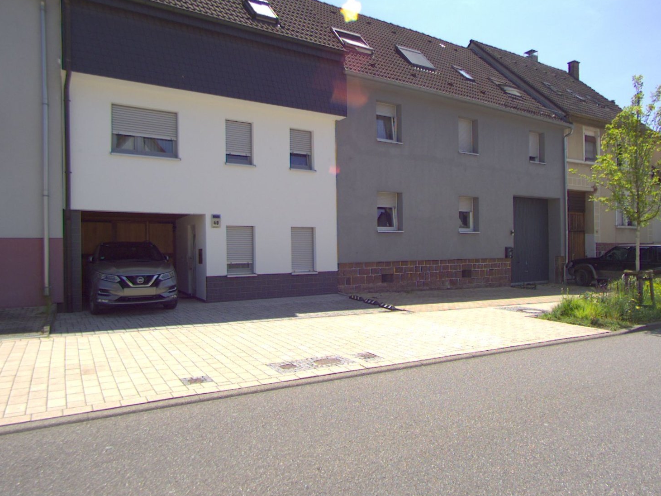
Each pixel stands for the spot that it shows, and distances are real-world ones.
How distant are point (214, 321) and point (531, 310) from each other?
733 cm

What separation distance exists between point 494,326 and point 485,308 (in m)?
2.51

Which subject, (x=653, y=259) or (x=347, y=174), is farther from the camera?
(x=653, y=259)

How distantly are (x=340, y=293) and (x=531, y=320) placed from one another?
5.27m

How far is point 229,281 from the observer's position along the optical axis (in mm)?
11839

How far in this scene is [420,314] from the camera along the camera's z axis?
9859mm

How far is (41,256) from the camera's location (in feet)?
30.8

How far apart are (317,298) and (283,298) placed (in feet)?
2.99

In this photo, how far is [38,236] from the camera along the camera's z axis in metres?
9.49

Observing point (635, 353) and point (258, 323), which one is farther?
point (258, 323)

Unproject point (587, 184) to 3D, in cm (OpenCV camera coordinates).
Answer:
(1216, -288, 2146)

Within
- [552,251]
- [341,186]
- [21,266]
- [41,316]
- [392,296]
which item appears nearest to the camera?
[41,316]

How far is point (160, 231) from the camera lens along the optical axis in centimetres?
1460

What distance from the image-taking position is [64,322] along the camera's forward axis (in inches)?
321

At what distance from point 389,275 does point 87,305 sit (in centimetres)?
905

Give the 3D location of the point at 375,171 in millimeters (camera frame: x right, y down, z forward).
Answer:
(1433, -2361, 14375)

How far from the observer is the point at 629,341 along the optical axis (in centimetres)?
767

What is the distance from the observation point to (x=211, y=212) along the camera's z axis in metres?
11.5

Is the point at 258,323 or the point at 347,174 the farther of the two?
the point at 347,174

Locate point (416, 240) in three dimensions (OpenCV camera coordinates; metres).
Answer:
(2.97, -0.26, 15.42)

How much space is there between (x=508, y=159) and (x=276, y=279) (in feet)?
36.3

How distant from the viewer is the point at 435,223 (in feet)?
51.8

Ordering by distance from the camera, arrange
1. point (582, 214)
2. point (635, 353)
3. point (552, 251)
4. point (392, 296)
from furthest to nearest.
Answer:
point (582, 214) > point (552, 251) > point (392, 296) > point (635, 353)
